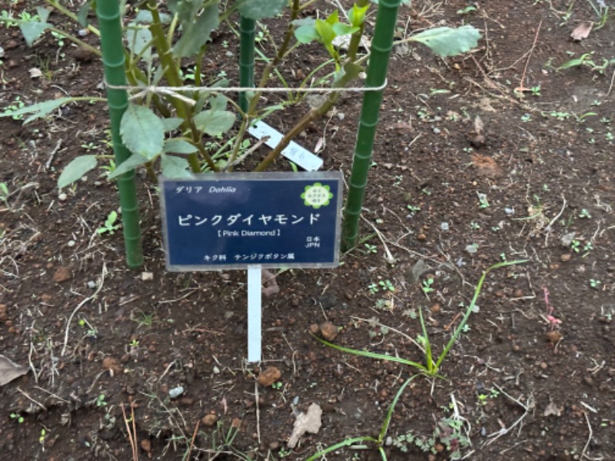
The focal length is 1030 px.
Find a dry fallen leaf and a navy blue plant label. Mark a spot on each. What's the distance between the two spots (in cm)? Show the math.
Dry fallen leaf: at (306, 424), depth ≈ 108.1 cm
Navy blue plant label: at (252, 220), depth ≈ 105.3 cm
Difference across the image ≈ 22.0 cm
Depth difference = 108.1 - 105.3 = 2.8 cm
Straight-line distance = √(difference across the image² + depth difference²) = √(22.0² + 2.8²) = 22.2 cm
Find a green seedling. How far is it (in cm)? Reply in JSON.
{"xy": [427, 350], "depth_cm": 111.1}
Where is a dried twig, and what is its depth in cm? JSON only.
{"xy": [81, 306], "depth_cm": 114.3}
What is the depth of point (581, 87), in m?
1.45
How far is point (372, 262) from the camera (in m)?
1.20
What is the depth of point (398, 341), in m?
1.14
